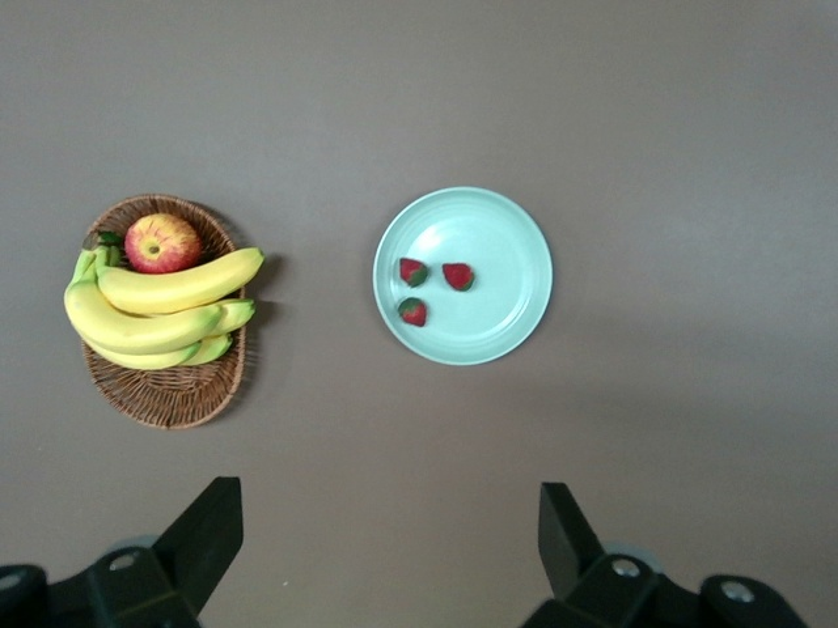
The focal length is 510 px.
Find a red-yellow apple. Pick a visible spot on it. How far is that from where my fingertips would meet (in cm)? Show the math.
Where the fingertips would meet: at (391, 511), depth ≈ 16.4 cm
Red-yellow apple: at (161, 242), depth ≈ 54.2 cm
Ahead = object depth - fingertip depth = 54.2 - 16.4 = 37.8 cm
Right of the fingertips ≈ -27.0 cm
Down from the fingertips ≈ -14.5 cm
Straight-line distance = sqrt(ahead^2 + right^2 + down^2) = sqrt(37.8^2 + (-27.0)^2 + (-14.5)^2) = 48.7 cm
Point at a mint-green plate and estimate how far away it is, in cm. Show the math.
Position in the image: (473, 225)
Edges: (373, 276), (551, 276)
Size in pixels = 551 - 373 = 178 px
Actual size ≈ 19.9 cm
Distance from the camera = focal length * actual size / size in pixels = 510 * 19.9 / 178 = 57.0 cm
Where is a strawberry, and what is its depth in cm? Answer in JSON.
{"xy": [411, 308], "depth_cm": 58.1}
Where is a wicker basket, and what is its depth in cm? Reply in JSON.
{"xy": [178, 398], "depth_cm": 63.3}
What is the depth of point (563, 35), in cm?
54.3
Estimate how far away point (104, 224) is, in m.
0.579
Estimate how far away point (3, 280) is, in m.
0.643
